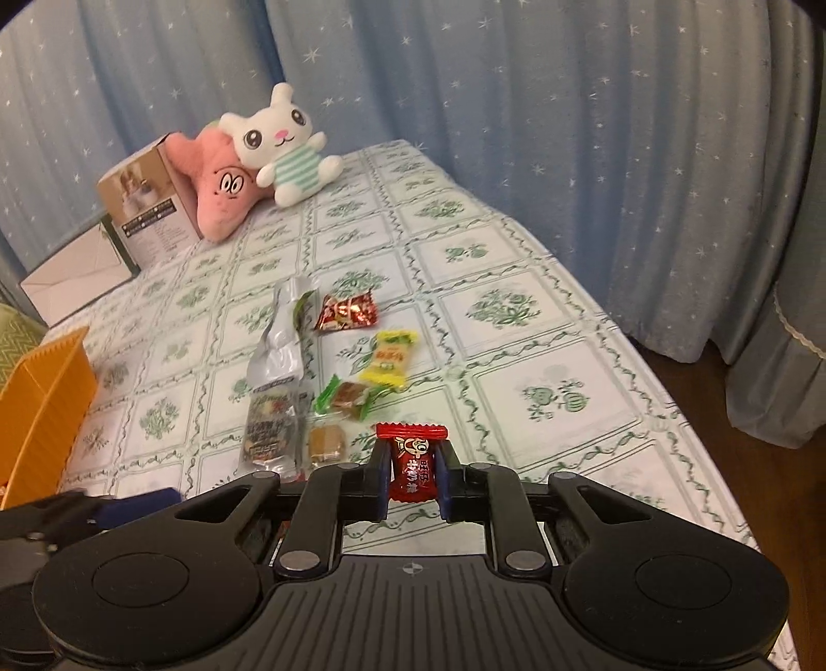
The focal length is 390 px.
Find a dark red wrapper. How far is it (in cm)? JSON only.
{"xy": [346, 312], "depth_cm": 30.0}
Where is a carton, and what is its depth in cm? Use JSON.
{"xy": [149, 206], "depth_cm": 47.0}
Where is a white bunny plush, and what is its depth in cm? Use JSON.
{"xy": [282, 145], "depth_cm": 45.7}
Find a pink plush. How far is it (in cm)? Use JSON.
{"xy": [225, 185], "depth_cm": 49.1}
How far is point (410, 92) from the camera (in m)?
0.63
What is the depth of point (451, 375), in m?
0.25
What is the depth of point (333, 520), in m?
0.07
